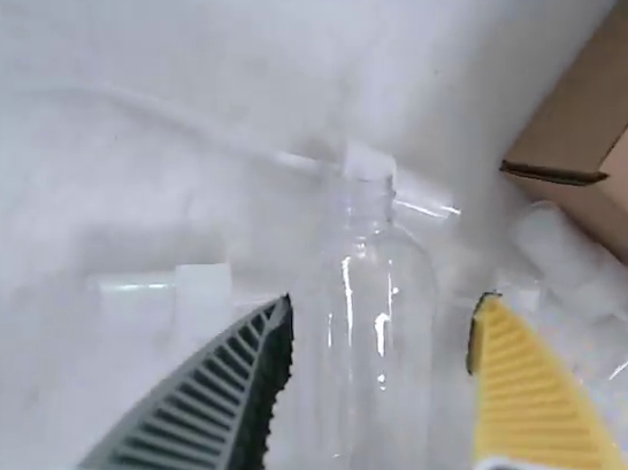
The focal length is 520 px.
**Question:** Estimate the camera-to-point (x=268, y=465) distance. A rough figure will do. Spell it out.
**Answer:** one hundred eighty-nine millimetres

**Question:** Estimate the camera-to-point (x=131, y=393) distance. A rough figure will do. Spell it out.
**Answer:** one hundred seventy-nine millimetres

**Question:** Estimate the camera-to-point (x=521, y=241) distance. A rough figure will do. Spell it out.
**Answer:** one hundred seventy-nine millimetres

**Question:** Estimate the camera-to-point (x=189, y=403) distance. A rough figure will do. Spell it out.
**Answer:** ninety-four millimetres

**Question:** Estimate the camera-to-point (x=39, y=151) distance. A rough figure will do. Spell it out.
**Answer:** one hundred sixty-one millimetres

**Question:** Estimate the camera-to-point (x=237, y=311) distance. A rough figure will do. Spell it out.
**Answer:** one hundred seventy-seven millimetres

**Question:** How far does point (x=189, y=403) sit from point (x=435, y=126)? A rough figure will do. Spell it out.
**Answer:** one hundred eighteen millimetres

